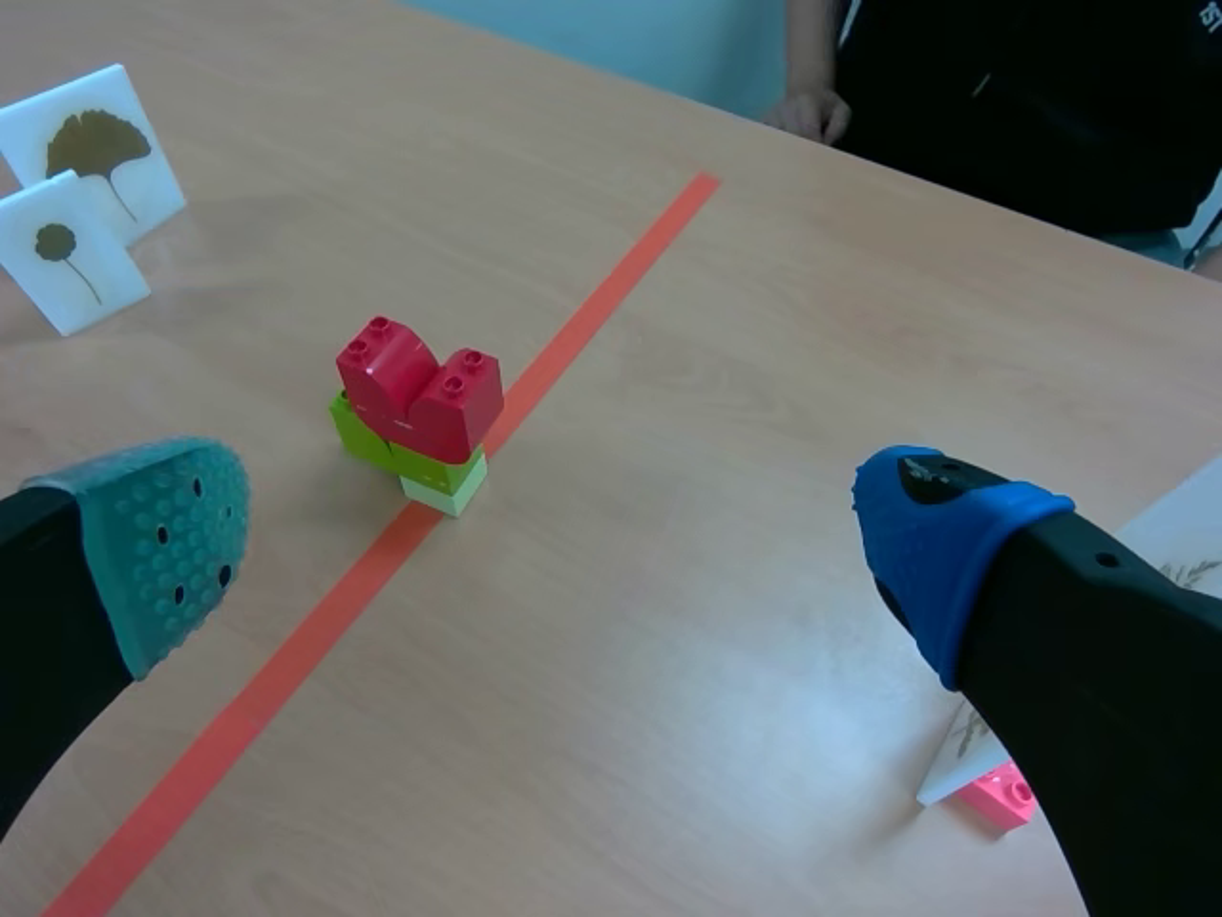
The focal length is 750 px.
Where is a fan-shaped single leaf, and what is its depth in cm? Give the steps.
Pixel: (100, 142)
Endpoints: (52, 139), (148, 154)
Size in the image = sqrt((148 - 52)**2 + (154 - 139)**2) = 97 px
Actual size ~ 5.5 cm
Distance from the camera = focal length * actual size / size in the image = 750 * 5.5 / 97 = 42.5 cm
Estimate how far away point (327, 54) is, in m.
0.650
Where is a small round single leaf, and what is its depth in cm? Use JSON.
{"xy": [54, 241], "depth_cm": 41.1}
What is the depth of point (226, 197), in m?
0.530
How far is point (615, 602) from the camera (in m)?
0.367
